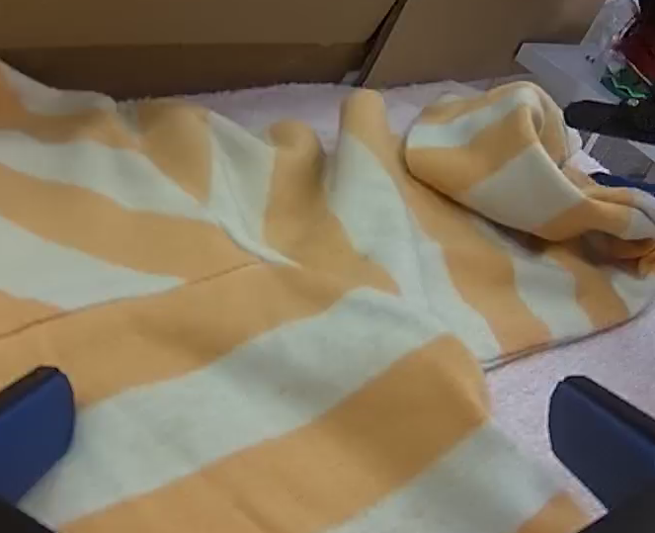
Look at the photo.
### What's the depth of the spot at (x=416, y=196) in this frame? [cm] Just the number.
26.2

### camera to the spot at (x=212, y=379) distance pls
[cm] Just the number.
16.9

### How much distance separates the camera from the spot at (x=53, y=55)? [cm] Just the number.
24.2

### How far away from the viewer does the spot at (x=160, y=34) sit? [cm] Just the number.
26.6

